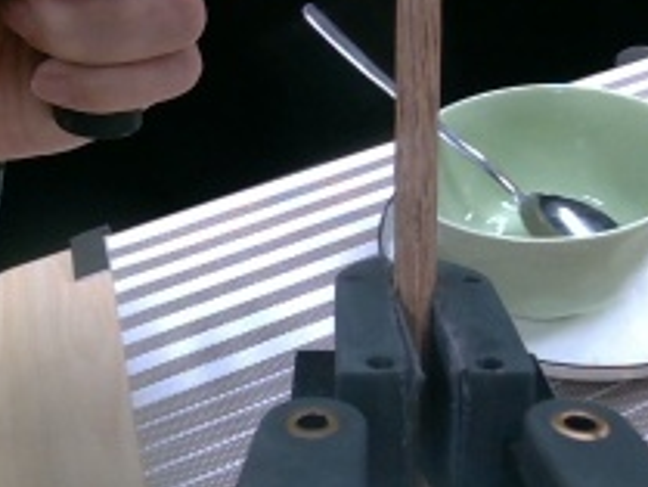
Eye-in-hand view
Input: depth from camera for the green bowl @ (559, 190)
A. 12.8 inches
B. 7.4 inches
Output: A. 12.8 inches
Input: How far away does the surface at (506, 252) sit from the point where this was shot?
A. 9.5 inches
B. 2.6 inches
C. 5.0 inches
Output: A. 9.5 inches
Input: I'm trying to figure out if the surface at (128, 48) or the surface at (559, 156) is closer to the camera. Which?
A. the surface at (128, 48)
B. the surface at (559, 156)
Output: A. the surface at (128, 48)
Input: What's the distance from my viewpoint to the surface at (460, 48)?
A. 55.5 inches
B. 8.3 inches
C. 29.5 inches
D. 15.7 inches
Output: A. 55.5 inches
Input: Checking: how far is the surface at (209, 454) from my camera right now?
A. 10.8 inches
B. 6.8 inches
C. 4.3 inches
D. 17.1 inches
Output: A. 10.8 inches
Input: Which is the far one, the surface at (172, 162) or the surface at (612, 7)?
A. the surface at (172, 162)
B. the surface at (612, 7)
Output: B. the surface at (612, 7)
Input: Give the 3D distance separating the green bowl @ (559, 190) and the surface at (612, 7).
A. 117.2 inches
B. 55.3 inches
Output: B. 55.3 inches
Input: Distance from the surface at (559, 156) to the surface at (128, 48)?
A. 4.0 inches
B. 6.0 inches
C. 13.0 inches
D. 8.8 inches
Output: D. 8.8 inches
